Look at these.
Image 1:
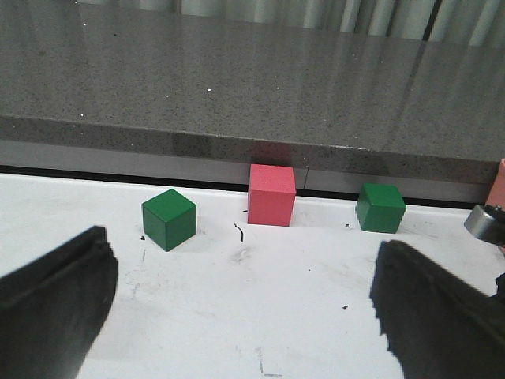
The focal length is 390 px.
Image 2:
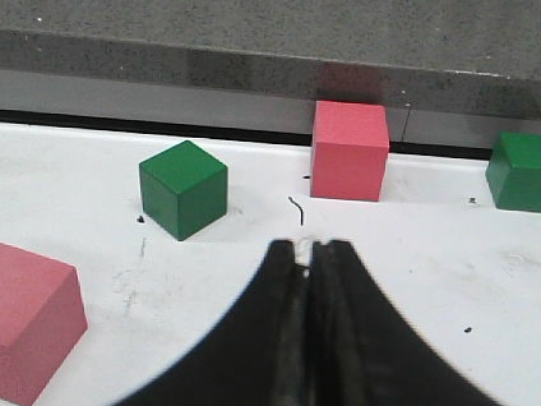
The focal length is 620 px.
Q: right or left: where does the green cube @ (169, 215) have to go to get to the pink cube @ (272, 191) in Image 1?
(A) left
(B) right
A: B
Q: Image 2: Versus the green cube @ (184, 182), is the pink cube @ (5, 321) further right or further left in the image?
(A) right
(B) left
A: B
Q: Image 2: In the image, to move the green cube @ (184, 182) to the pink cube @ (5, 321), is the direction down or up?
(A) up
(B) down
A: B
